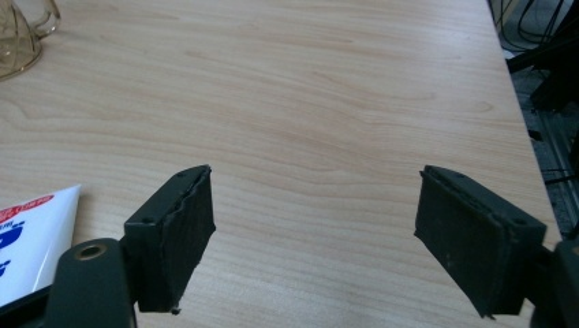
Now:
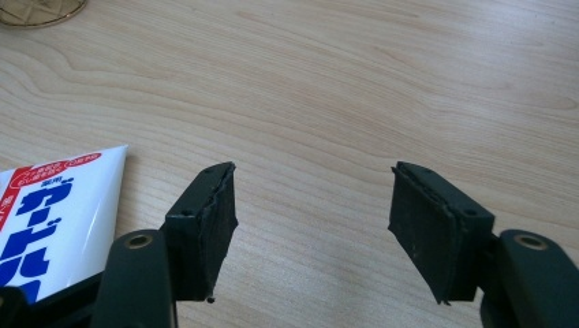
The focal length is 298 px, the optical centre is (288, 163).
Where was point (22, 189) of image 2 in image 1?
out of view
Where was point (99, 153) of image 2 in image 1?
[51, 195]
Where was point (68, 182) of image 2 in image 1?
[19, 225]
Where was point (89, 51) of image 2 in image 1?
[44, 100]
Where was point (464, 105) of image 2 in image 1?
[395, 117]
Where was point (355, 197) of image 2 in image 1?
[298, 210]
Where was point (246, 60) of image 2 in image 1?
[195, 95]
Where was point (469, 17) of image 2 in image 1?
[396, 38]
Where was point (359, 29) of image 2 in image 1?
[299, 57]
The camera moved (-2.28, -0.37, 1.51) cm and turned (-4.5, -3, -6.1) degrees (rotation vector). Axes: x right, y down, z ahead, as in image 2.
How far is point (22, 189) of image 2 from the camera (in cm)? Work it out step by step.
In image 1: out of view, so can't triangulate
Depth ~ 13.3 cm
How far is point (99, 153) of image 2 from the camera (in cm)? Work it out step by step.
In image 1: (51, 195)
Lens distortion: small
Without the rotation = (51, 195) rotated by (4.5, 3, 6.1) degrees = (75, 147)
Shift in x = 75 - 99 = -24 px
Pixels from centre = 75 - 288 = -213 px
Depth = (focal length * move right - pixels from centre * move ahead) / shift = (298 * (-2.28) - (-213) * 1.51) / (-24) = (-679.44 - (-321.63)) / (-24) = -357.81 / (-24) = 14.9 cm
